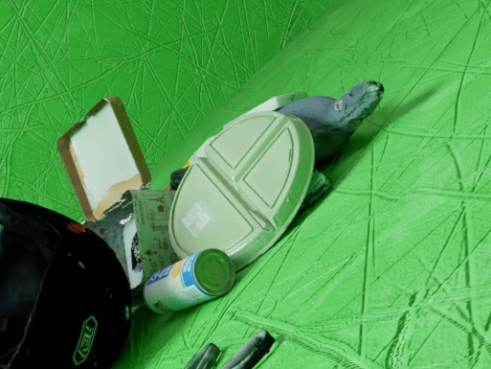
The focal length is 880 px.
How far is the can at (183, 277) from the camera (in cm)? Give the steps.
Edge pixels: (144, 302), (233, 265)
Actual span across the view ≈ 11.1 cm
Apparent span = √((233 − 144)² + (302 − 265)²) = 96 px
Depth = focal length × actual span / apparent span = 880 × 11.1 / 96 = 101.8 cm
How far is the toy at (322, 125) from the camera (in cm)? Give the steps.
Edge pixels: (171, 188), (382, 85)
Actual span across the view ≈ 31.0 cm
Apparent span = √((382 − 171)² + (188 − 85)²) = 235 px
Depth = focal length × actual span / apparent span = 880 × 31.0 / 235 = 116.1 cm
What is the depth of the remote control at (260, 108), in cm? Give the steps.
Edge pixels: (225, 124), (306, 96)
Actual span across the view ≈ 12.3 cm
Apparent span = √((306 − 225)² + (124 − 96)²) = 86 px
Depth = focal length × actual span / apparent span = 880 × 12.3 / 86 = 125.9 cm
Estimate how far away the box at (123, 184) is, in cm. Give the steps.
Edge pixels: (81, 119), (165, 268)
Actual span across the view ≈ 23.4 cm
Apparent span = √((165 − 81)² + (268 − 119)²) = 171 px
Depth = focal length × actual span / apparent span = 880 × 23.4 / 171 = 120.4 cm
